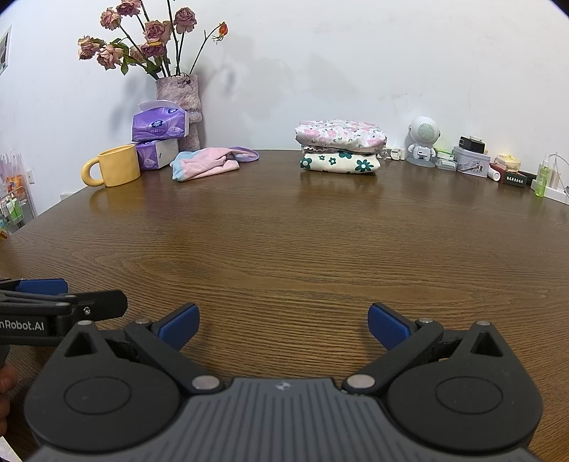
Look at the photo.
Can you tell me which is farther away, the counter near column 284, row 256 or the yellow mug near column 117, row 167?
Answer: The yellow mug.
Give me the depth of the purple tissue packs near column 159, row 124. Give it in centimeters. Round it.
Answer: The depth is 54cm.
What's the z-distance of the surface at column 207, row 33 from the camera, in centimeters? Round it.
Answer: 60cm.
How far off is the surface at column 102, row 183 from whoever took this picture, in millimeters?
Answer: I'd say 499mm.
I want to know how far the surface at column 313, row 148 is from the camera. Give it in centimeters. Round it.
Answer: Around 50cm.
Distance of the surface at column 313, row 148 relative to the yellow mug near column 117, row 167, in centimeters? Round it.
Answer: Looks like 42cm.
